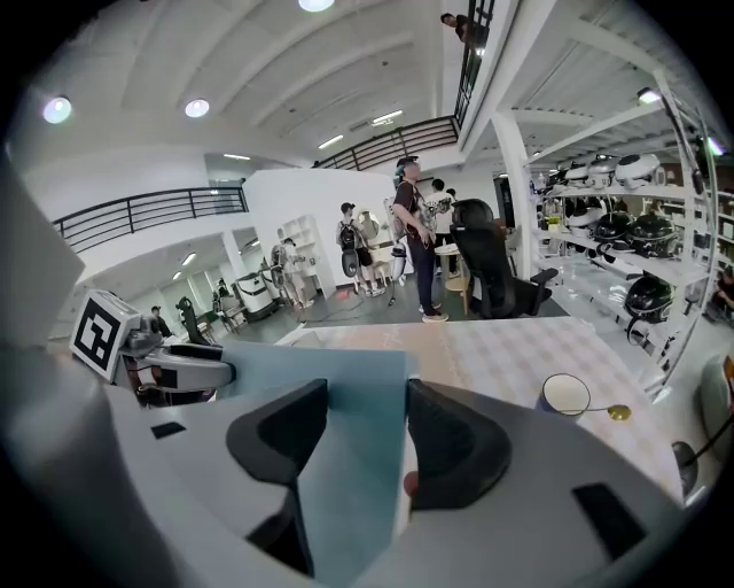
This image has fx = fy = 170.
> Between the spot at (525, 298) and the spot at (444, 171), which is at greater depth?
The spot at (444, 171).
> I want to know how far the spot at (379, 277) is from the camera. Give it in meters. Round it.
3.4 m.
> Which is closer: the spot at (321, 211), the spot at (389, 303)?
The spot at (389, 303).
